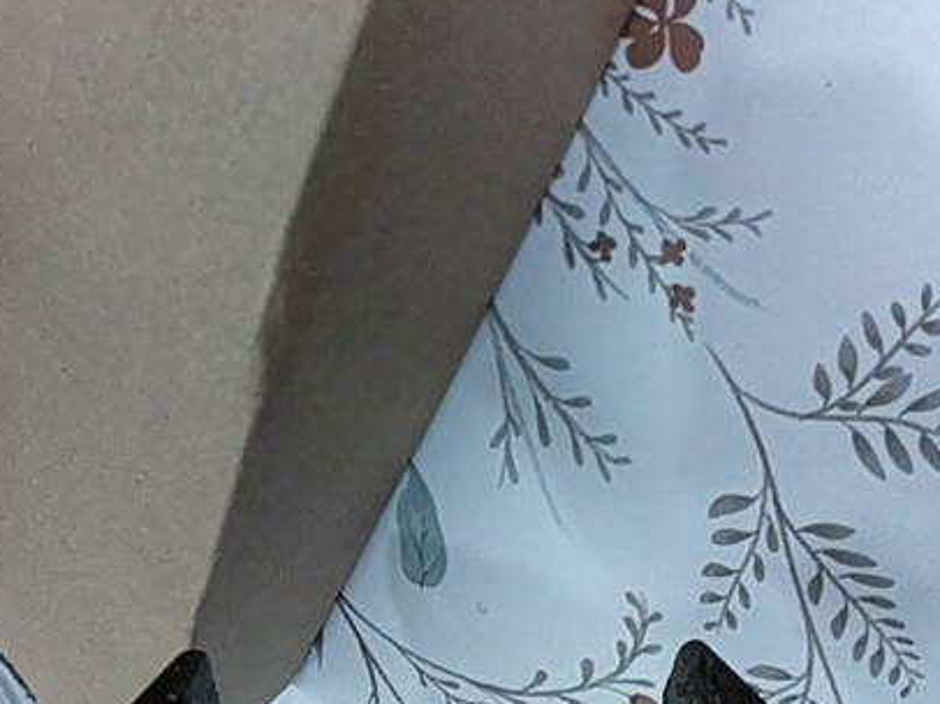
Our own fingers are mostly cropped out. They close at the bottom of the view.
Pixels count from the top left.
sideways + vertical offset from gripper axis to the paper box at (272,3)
left 15 mm, up 82 mm

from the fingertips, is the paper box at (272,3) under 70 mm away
no

